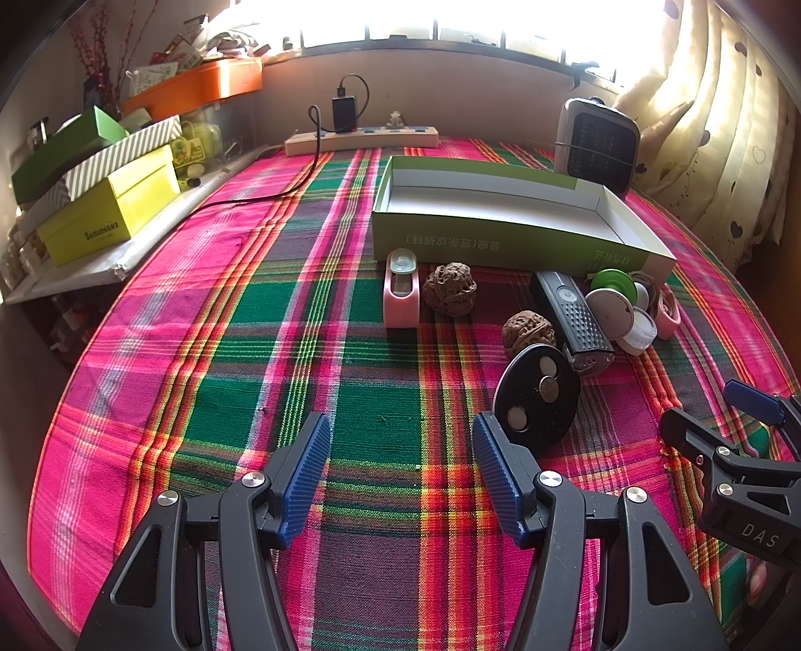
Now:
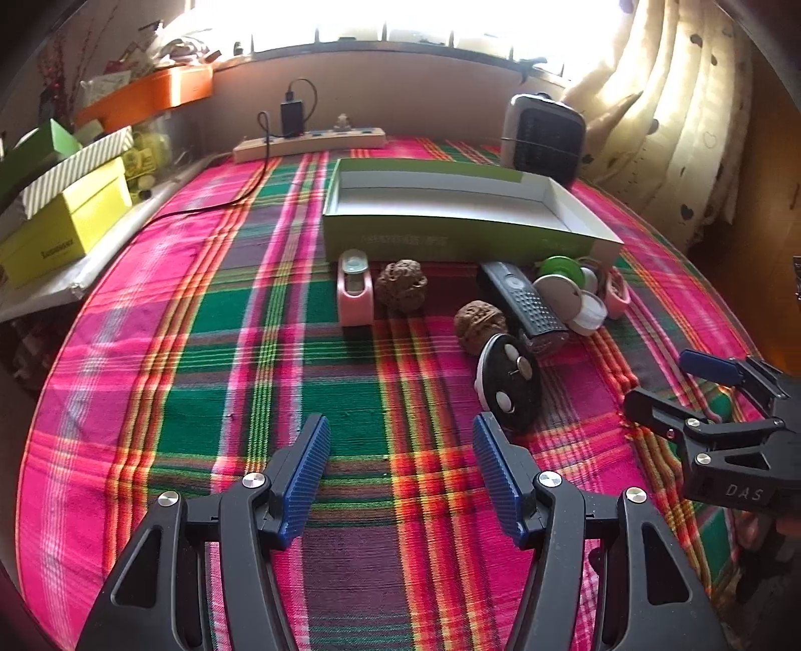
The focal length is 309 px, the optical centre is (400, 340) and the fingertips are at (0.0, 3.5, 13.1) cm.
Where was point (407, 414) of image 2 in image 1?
[445, 424]
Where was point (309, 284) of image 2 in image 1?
[355, 281]
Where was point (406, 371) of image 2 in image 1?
[448, 379]
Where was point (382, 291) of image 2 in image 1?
[429, 294]
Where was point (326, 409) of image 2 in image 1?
[361, 412]
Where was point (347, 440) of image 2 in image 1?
[380, 446]
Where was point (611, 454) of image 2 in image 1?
[647, 484]
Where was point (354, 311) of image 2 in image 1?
[399, 313]
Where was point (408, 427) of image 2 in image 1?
[445, 438]
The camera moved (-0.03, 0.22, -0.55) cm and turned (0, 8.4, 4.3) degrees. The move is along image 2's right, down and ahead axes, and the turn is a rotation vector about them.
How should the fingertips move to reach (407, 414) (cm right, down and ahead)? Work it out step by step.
Same point in image 1: (445, 424)
Lens distortion: small
Without the rotation = (445, 424) rotated by (0, -8.4, -4.3) degrees = (406, 421)
Disparity in y = 421 - 414 = 7 px, too small to triangulate
Depth by eye ~ 13.3 cm
Right of the camera = (x - centre x) * depth / focal length = (407 - 400) * 13.3 / 309 = 0.3 cm
Down from the camera = (y - centre y) * depth / focal length = (414 - 340) * 13.3 / 309 = 3.2 cm
From the fingertips = (right, down, depth) - fingertips = (0.3, 3.2, 13.3) - (0.0, 3.5, 13.1) = (0.3, -0.3, 0.2) cm
Between the fingers? yes
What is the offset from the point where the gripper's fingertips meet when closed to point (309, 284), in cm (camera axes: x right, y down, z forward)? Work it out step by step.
Same point in image 1: (355, 281)
Lens distortion: small
Without the rotation = (355, 281) rotated by (0, -8.4, -4.3) degrees = (303, 284)
Disparity in x = 303 - 309 = -6 px, too small to triangulate
Depth by eye ~ 18.7 cm
Right of the camera ~ -5.8 cm
Down from the camera ~ -3.5 cm
From the fingertips = (right, down, depth) - fingertips = (-5.8, -3.5, 18.7) - (0.0, 3.5, 13.1) = (-5.8, -7.0, 5.6) cm
Between the fingers? no
